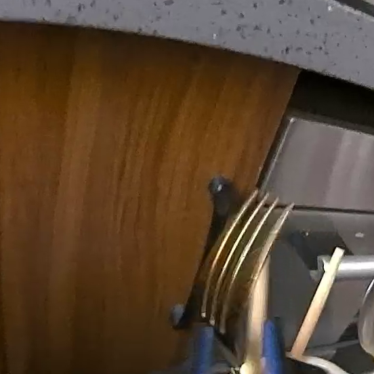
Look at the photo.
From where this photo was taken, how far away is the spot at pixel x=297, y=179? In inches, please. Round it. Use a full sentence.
The spot at pixel x=297, y=179 sits 12 inches from the camera.
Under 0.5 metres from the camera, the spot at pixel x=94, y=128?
Yes.
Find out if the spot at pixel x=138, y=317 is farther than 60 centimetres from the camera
No.
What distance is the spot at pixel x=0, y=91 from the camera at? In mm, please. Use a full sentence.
From the lens, the spot at pixel x=0, y=91 is about 212 millimetres away.
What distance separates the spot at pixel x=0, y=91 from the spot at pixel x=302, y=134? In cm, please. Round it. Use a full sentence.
Between the spot at pixel x=0, y=91 and the spot at pixel x=302, y=134, the distance is 20 centimetres.
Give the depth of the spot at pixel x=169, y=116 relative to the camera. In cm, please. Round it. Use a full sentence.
Along the camera's viewing axis, the spot at pixel x=169, y=116 is 25 centimetres out.
